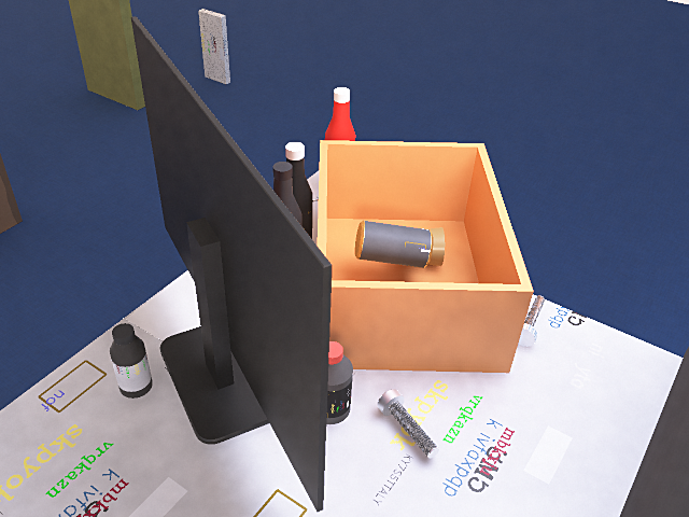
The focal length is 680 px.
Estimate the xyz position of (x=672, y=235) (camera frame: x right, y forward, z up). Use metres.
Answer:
(1.267, 2.686, 0.090)

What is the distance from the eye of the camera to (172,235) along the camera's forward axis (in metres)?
1.129

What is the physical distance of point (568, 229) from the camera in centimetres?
268.8

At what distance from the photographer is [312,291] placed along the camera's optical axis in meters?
0.581

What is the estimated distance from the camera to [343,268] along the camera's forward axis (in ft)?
4.020

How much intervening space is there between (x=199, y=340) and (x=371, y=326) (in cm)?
28.1

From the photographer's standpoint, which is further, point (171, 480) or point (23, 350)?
point (23, 350)

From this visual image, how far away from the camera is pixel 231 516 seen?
2.798 ft

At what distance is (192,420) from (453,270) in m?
0.541

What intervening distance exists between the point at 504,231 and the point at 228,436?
20.12 inches

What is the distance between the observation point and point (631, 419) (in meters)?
1.000

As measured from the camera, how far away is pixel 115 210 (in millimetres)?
2675

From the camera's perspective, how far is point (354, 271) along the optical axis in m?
1.219

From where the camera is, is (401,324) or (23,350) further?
(23,350)

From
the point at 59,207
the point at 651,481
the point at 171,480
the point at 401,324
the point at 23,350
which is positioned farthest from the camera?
the point at 59,207

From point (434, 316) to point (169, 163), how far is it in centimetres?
44.4

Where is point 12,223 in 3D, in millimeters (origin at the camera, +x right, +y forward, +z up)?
(-1278, 2557, 135)
